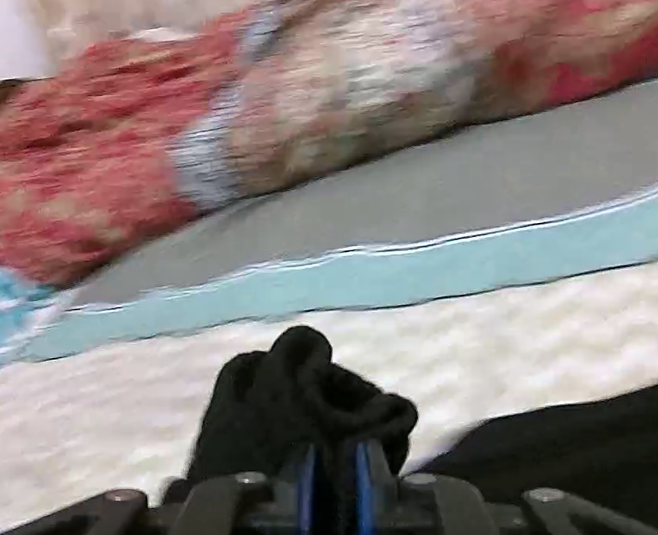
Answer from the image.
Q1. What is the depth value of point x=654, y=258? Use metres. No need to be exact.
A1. 0.39 m or so.

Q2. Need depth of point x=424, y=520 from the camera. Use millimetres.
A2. 86 mm, roughly.

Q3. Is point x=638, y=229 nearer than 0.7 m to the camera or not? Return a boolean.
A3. true

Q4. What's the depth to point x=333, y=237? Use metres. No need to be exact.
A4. It's about 0.65 m away.

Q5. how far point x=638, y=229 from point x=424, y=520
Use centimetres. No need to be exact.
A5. Looks like 42 cm.

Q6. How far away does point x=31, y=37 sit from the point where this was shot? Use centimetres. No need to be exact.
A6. Point x=31, y=37 sits about 142 cm away.

